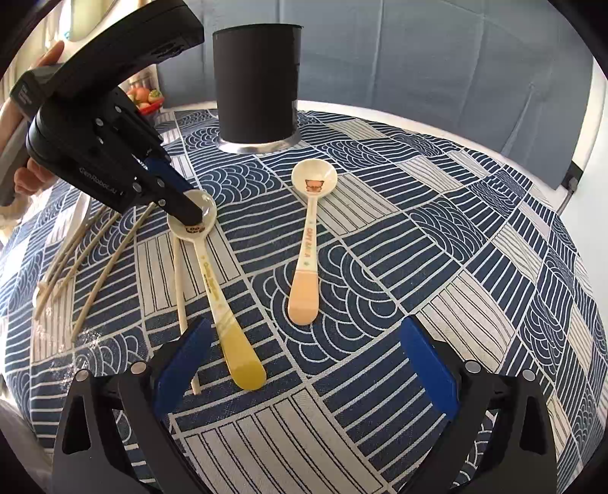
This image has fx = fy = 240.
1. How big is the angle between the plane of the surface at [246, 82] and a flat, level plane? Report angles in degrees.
89°
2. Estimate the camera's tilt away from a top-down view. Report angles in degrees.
42°
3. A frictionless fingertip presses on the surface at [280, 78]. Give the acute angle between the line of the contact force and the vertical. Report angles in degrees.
89°
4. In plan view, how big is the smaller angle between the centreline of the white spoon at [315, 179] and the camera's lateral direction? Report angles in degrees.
89°
